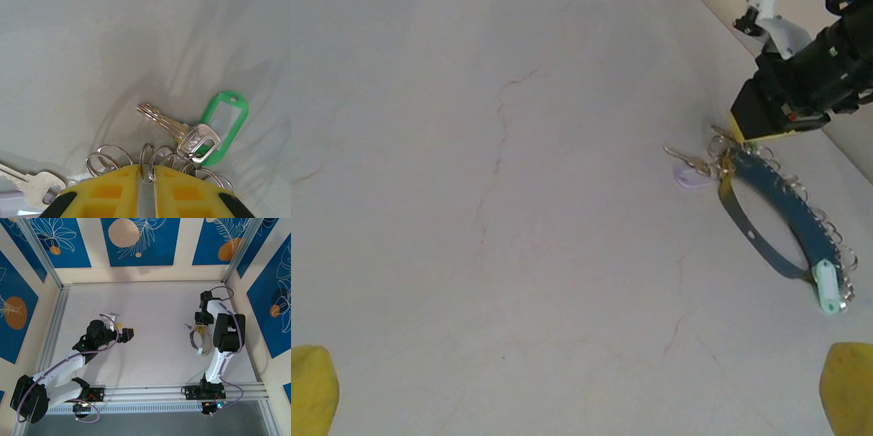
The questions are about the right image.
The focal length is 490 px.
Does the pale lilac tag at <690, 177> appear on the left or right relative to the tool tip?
right
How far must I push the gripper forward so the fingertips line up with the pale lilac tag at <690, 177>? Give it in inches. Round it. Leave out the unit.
14
